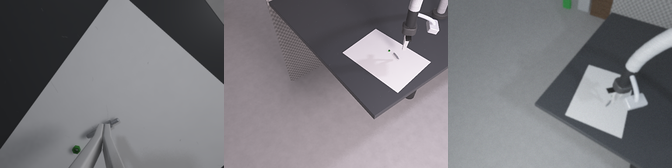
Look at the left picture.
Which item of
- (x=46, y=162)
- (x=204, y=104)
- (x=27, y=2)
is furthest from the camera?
(x=46, y=162)

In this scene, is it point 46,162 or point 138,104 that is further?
point 46,162

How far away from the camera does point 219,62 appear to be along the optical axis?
0.196m

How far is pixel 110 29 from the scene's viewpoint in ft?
0.618

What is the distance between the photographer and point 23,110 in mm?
217

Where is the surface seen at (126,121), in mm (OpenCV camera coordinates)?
(19, 50, 216)

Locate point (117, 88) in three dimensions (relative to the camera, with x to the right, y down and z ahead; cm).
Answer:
(0.7, 0.5, 20.5)

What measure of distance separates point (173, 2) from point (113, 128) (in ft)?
0.547

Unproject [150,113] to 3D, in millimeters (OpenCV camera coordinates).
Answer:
(50, 38, 212)

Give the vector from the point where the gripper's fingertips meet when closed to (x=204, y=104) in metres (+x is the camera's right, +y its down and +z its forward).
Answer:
(0.124, -0.019, 0.050)

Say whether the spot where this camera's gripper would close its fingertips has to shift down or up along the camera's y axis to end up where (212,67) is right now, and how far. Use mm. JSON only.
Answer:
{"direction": "up", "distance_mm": 65}

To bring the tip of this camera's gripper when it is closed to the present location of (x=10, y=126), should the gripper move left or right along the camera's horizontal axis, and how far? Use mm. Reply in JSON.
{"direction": "left", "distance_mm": 130}

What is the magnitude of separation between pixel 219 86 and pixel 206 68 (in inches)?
1.13

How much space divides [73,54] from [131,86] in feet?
0.260

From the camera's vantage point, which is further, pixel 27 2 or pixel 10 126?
pixel 10 126

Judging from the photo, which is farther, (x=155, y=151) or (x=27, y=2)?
(x=155, y=151)

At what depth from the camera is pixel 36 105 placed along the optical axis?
0.213 metres

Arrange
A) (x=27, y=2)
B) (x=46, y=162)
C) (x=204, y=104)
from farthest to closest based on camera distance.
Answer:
(x=46, y=162) > (x=204, y=104) > (x=27, y=2)

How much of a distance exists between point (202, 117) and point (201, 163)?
70 mm

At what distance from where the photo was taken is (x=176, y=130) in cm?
21.7

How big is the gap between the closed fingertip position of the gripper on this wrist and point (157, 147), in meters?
0.105

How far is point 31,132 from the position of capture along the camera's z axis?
22.3 cm

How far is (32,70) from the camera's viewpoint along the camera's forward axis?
203 millimetres

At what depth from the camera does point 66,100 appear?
0.692ft

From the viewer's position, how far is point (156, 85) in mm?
203

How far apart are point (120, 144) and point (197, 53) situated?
5.97 inches

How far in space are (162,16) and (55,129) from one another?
194mm
